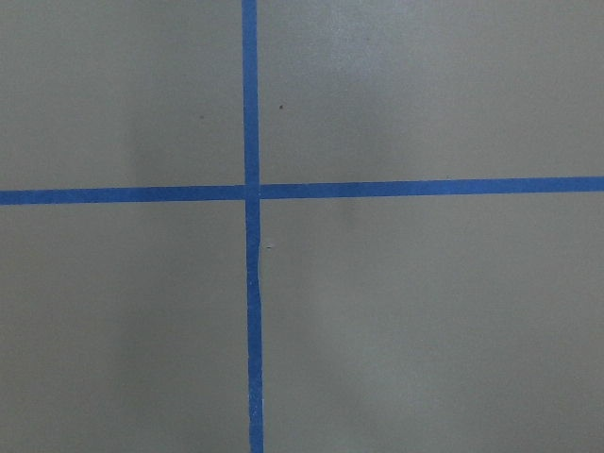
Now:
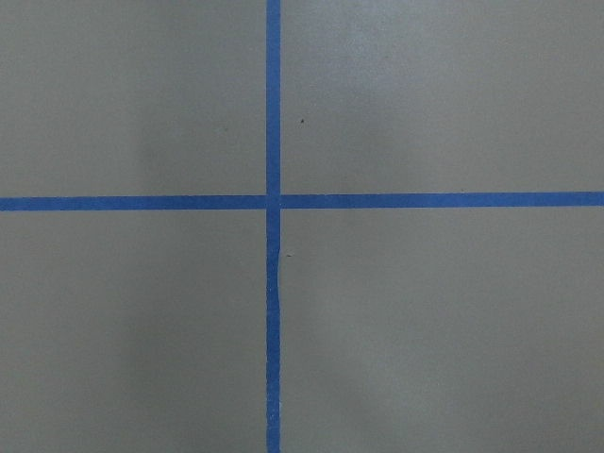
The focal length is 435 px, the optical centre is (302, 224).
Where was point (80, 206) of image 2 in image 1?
[51, 199]
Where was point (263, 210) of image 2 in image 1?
[242, 201]
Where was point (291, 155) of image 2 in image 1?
[269, 143]
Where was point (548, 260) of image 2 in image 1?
[537, 248]
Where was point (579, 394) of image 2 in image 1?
[569, 385]
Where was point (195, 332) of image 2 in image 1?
[174, 328]
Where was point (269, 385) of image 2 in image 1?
[251, 381]
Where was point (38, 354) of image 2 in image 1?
[11, 353]
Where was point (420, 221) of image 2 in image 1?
[404, 210]
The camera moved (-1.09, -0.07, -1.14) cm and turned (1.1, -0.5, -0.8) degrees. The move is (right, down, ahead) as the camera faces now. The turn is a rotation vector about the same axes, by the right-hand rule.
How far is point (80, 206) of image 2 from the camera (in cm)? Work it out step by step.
Match in image 1: (51, 199)
Lens distortion: small
With the camera's turn undone = (51, 199) rotated by (-1.1, 0.5, 0.8) degrees = (57, 204)
Shift in x = 57 - 80 = -23 px
Pixels from centre = 57 - 302 = -245 px
Depth = (focal length × move right - pixels from centre × move ahead) / shift = (435 × (-1.09) - (-245) × (-1.14)) / (-23) = (-474.15 - 279.3) / (-23) = -753.45 / (-23) = 32.8 cm
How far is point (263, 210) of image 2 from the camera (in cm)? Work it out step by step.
Match in image 1: (242, 201)
Lens distortion: small
With the camera's turn undone = (242, 201) rotated by (-1.1, 0.5, 0.8) degrees = (246, 209)
Shift in x = 246 - 263 = -17 px
Pixels from centre = 246 - 302 = -56 px
Depth = (focal length × move right - pixels from centre × move ahead) / shift = (435 × (-1.09) - (-56) × (-1.14)) / (-17) = (-474.15 - 63.84) / (-17) = -537.99 / (-17) = 31.6 cm
